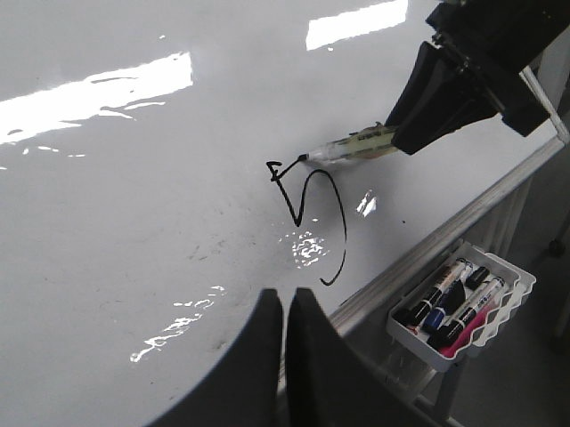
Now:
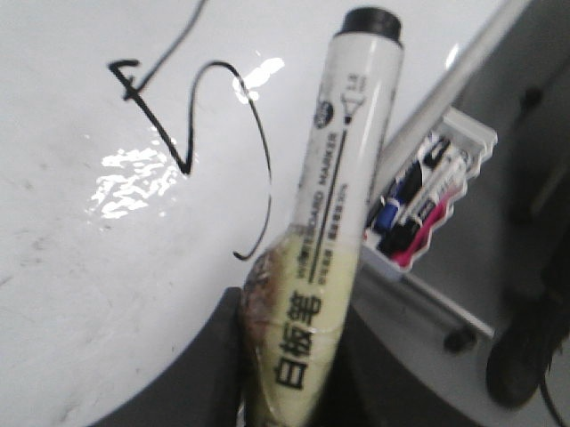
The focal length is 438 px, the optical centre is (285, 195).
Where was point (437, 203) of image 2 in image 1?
[477, 311]
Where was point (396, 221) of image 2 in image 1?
[442, 324]
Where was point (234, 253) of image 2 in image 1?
[321, 279]
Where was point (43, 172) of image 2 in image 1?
[229, 208]
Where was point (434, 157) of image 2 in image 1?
[474, 280]
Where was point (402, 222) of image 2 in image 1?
[447, 324]
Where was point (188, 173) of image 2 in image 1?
[298, 226]
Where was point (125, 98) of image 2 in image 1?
[271, 179]
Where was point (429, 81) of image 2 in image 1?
[458, 203]
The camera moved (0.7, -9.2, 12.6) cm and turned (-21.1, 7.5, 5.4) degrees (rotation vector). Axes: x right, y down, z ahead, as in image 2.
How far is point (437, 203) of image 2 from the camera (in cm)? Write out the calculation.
Match in image 1: (477, 311)
Lens distortion: small
Without the rotation = (477, 311) rotated by (21.1, -7.5, -5.4) degrees = (410, 131)
Shift in y = 131 - 203 = -72 px
Pixels from centre = 131 - 195 = -64 px
Depth = (focal length · move down - pixels from centre · move ahead) / shift = (438 · (-9.2) - (-64) · 12.6) / (-72) = (-4029.6 - (-806.4)) / (-72) = -3223.2 / (-72) = 44.8 cm
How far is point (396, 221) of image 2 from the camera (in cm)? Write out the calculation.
Match in image 1: (442, 324)
Lens distortion: small
Without the rotation = (442, 324) rotated by (21.1, -7.5, -5.4) degrees = (379, 146)
Shift in y = 146 - 221 = -75 px
Pixels from centre = 146 - 195 = -49 px
Depth = (focal length · move down - pixels from centre · move ahead) / shift = (438 · (-9.2) - (-49) · 12.6) / (-75) = (-4029.6 - (-617.4)) / (-75) = -3412.2 / (-75) = 45.5 cm
